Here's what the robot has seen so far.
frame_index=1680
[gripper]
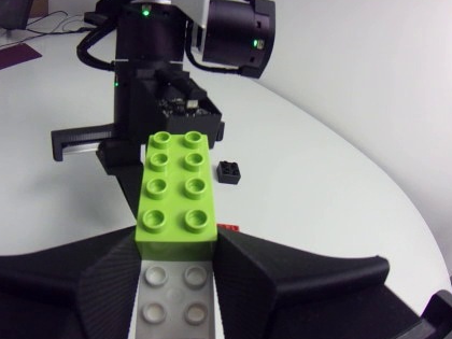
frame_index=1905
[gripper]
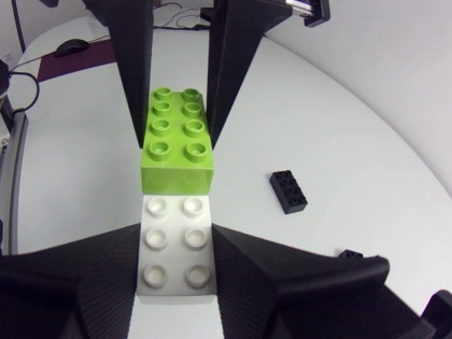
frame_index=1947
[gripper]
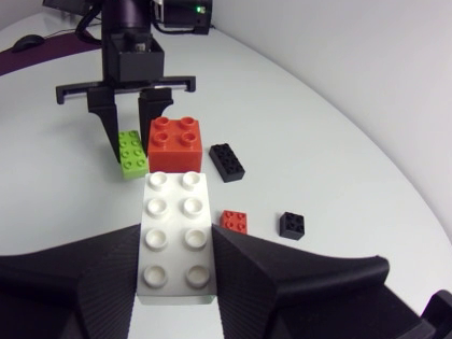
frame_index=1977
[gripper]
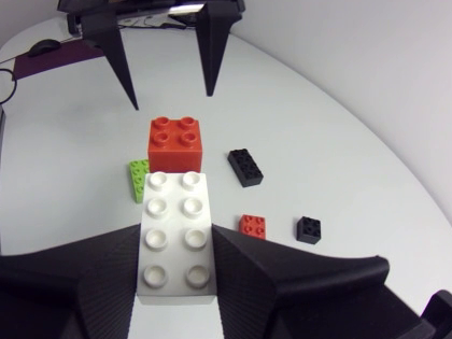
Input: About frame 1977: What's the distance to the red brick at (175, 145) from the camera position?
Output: 5.8 in
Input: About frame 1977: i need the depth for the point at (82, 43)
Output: 26.7 in
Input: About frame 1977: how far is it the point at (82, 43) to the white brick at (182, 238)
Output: 34.9 in
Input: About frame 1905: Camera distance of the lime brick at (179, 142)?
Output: 4.6 in
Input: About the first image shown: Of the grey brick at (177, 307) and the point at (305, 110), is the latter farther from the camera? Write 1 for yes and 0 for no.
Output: 1
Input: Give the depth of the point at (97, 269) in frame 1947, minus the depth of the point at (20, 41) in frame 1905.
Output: -64.6 in
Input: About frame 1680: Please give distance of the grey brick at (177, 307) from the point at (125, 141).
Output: 5.2 in
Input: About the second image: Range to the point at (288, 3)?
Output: 4.4 in
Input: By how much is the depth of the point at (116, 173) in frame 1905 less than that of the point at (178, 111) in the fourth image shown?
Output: 5.7 in
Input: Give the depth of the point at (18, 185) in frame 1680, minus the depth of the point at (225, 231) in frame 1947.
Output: 6.0 in
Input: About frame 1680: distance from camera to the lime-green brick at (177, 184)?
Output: 4.4 in
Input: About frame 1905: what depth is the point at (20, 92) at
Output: 17.6 in
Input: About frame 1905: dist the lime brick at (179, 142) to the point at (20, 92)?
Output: 24.6 in
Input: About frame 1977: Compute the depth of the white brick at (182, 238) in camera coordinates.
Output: 4.1 in
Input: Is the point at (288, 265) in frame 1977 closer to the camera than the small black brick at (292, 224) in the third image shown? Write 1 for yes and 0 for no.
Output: 1
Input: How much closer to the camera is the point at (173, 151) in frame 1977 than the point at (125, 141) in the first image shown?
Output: 1.2 in
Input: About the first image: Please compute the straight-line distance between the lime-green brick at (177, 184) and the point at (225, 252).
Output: 1.6 in
